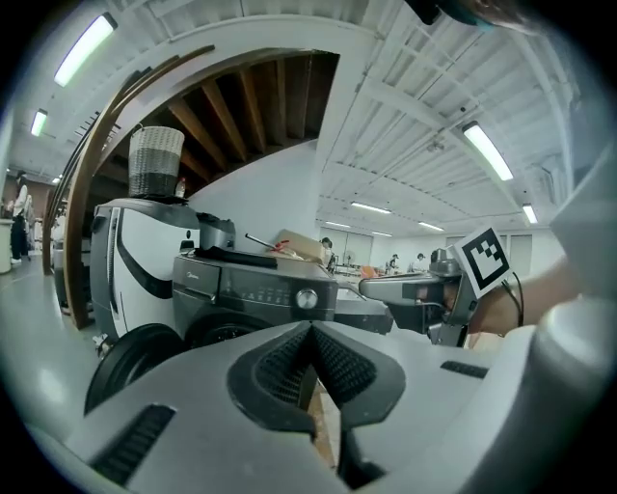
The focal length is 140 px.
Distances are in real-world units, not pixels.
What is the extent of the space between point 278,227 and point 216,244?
0.824 meters

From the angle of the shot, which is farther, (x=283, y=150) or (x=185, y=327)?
(x=283, y=150)

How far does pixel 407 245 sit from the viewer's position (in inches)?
218.19

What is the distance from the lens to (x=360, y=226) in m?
5.198

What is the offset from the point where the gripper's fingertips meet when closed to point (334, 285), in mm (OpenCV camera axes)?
(76, 70, 362)

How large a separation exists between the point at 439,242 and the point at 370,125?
5392mm

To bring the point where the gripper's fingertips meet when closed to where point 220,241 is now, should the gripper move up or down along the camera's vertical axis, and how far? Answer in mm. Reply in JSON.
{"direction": "up", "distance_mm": 115}

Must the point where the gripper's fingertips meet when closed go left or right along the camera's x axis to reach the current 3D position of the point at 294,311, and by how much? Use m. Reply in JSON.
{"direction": "left", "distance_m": 0.053}

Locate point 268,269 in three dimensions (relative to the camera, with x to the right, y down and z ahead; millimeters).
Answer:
(-140, 76, 495)

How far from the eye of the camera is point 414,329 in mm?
176

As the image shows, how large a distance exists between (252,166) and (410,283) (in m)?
2.134

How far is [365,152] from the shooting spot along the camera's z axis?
2060 millimetres

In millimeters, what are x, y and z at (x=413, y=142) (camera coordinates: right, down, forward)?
(1441, -1463, 1491)

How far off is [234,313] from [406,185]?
3.610m

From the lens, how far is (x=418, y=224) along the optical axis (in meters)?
4.635

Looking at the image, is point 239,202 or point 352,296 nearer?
point 352,296

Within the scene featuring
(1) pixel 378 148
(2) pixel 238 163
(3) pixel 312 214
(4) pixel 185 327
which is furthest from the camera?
(3) pixel 312 214

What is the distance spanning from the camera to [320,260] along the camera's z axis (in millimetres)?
1778

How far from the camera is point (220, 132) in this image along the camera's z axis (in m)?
1.086

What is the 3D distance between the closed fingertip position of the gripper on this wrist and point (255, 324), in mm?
413

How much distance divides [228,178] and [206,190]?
1.158 ft

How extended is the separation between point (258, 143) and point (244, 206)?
81.7 cm

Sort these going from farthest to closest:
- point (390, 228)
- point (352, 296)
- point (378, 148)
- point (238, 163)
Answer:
1. point (390, 228)
2. point (378, 148)
3. point (238, 163)
4. point (352, 296)

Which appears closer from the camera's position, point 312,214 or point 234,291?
point 234,291

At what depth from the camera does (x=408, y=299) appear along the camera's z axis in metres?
0.156

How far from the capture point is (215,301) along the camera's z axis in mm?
413

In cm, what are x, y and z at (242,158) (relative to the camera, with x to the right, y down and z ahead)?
(-84.2, -114.0, 159.4)
